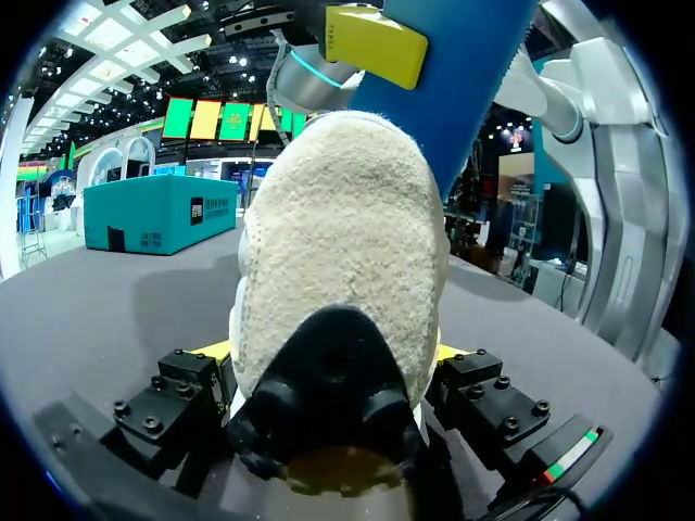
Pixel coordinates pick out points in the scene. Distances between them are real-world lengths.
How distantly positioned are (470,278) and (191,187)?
0.546 metres

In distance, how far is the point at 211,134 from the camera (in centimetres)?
451.9

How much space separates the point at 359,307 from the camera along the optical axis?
51 mm

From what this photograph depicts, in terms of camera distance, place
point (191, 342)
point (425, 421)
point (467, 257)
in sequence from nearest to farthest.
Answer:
point (425, 421) < point (191, 342) < point (467, 257)

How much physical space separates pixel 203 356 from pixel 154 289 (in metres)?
0.203

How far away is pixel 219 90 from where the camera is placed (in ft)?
13.814

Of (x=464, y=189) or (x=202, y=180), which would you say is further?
(x=464, y=189)

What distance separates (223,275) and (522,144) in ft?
18.654

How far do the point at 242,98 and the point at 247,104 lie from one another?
0.998ft

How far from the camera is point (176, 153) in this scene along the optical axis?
443.6cm

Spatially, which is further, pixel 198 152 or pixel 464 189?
pixel 198 152

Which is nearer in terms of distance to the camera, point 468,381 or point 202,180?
point 468,381

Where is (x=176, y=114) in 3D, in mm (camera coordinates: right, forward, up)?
(-4448, 4076, 3950)

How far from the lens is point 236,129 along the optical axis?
180.85 inches

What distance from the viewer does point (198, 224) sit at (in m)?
0.408

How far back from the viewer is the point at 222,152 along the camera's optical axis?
4.672m

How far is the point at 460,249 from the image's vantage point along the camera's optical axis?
262.6 centimetres

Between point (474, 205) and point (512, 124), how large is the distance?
11.436 ft

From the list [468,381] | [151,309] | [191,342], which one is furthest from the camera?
[151,309]

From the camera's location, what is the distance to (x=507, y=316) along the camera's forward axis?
0.711 ft

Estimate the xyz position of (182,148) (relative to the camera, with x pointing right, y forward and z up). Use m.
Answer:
(-4.126, 4.448, 2.933)

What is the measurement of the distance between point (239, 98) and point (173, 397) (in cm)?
660.1

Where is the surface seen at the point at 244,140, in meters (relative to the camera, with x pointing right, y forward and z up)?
(-2.327, 4.710, 2.909)
